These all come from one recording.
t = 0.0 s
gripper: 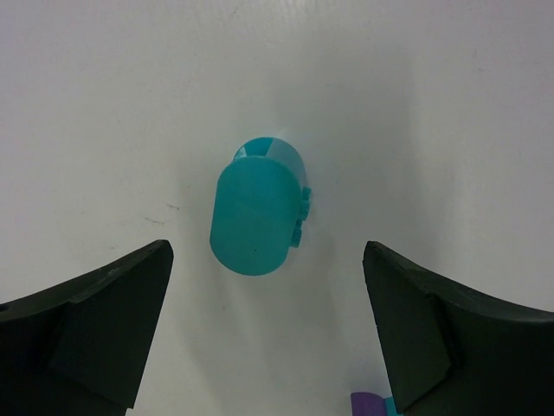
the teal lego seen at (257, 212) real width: 42 mm
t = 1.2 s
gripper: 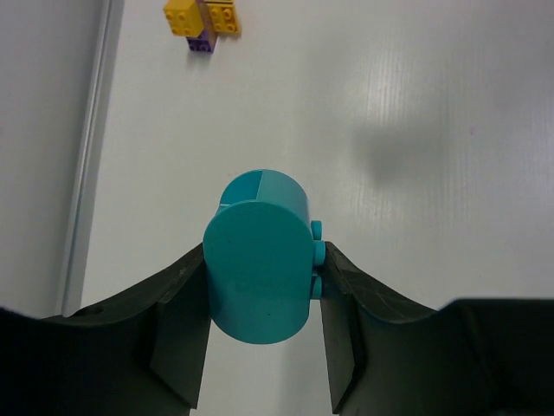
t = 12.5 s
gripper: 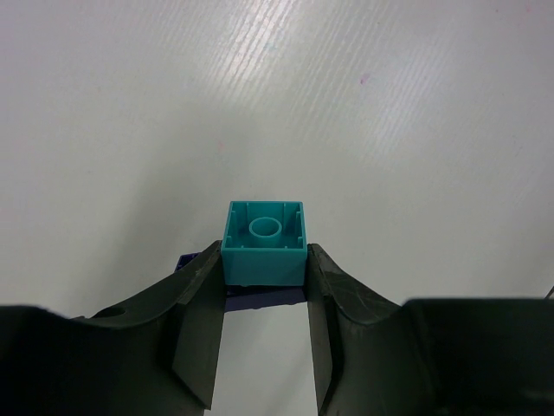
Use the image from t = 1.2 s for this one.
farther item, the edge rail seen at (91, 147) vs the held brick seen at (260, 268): The edge rail
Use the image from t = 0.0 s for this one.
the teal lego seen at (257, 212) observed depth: 149 mm
